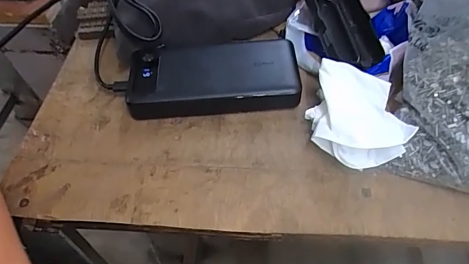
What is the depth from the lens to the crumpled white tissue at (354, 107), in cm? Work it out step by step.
Edge pixels: (307, 109), (404, 152)
Physical span across the line of sight ≈ 8.6 cm
Apparent span = √((404 - 307)² + (152 - 109)²) = 106 px
Focal length ≈ 380 px
Depth = focal length × physical span / apparent span = 380 × 8.6 / 106 = 30.8 cm
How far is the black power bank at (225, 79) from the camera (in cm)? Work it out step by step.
Edge pixels: (126, 90), (300, 76)
Physical span across the line of sight ≈ 16.2 cm
Apparent span = √((300 - 126)² + (90 - 76)²) = 175 px
Depth = focal length × physical span / apparent span = 380 × 16.2 / 175 = 35.2 cm
